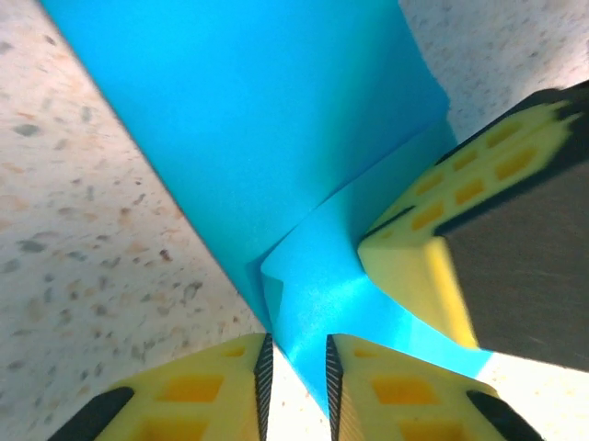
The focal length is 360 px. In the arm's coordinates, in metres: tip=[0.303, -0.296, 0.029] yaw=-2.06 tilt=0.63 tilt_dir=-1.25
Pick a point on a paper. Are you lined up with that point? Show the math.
Paper: at (317, 294)
Spot straight below the gripper: (274, 331)
Error right in the picture: about 0.014 m
Error up in the picture: about 0.010 m
Picture right, in the arm's axes = (cos(yaw), sin(yaw)) = (cos(-2.06), sin(-2.06)) = (-0.470, -0.883)
Picture up, in the arm's axes = (-sin(yaw), cos(yaw)) = (0.883, -0.470)
Move = error right * picture right + error up * picture up = 0.014 * (-0.470, -0.883) + 0.010 * (0.883, -0.470) = (0.002, -0.017) m
Target = tip + move = (0.303, -0.296) + (0.002, -0.017) = (0.305, -0.313) m
Distance to move = sqrt(0.002^2 + (-0.017)^2) = 0.017 m
Lined up (within 0.02 m)? 0.017 < 0.02, so yes
